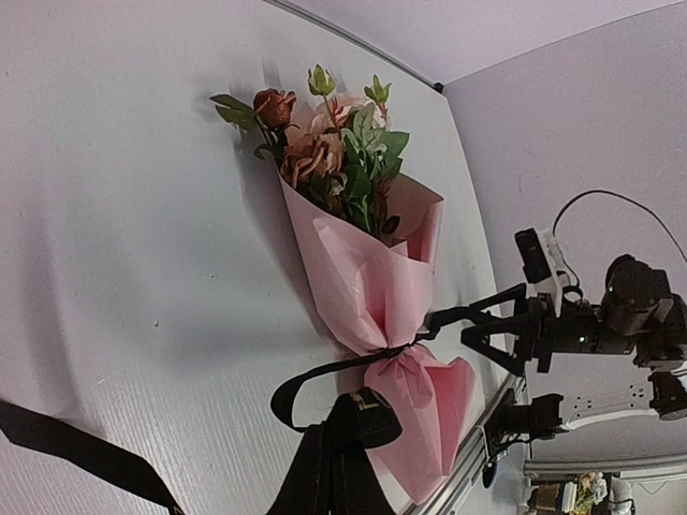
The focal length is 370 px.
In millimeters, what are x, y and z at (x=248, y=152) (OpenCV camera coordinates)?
(-82, -94, 337)

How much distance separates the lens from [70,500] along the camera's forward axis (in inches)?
6.13

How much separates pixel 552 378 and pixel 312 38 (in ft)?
2.956

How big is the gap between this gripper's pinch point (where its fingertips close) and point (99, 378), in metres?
0.191

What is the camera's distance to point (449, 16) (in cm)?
55.7

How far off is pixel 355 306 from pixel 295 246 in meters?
0.096

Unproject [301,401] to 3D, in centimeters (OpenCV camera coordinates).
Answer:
(-3.1, 14.1, 32.2)

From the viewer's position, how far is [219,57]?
32.9 cm

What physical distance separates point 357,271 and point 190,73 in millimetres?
241

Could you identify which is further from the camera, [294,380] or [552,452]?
[552,452]

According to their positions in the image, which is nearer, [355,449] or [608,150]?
[355,449]

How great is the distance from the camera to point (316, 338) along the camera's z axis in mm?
354

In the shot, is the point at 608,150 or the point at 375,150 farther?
the point at 608,150

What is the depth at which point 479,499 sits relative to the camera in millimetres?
553

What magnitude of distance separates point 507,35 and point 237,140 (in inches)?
26.23

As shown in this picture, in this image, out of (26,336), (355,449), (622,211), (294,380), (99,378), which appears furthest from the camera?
(622,211)

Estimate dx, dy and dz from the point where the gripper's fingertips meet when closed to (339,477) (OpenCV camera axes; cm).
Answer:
(0.1, -0.4, -2.7)

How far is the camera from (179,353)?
0.812 feet

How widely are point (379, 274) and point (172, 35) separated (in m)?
0.300

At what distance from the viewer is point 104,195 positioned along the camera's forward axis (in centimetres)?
22.6

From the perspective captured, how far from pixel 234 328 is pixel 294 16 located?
422 mm

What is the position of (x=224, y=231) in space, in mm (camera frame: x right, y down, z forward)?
(-93, -17, 301)

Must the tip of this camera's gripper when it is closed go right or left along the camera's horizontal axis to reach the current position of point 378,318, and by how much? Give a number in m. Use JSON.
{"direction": "right", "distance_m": 0.039}

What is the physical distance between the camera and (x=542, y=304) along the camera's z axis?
0.347m

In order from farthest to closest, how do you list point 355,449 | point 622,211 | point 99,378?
point 622,211, point 99,378, point 355,449

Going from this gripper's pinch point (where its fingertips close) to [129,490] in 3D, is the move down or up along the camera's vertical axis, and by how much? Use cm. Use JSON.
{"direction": "down", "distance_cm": 11.4}

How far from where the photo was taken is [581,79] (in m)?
0.641
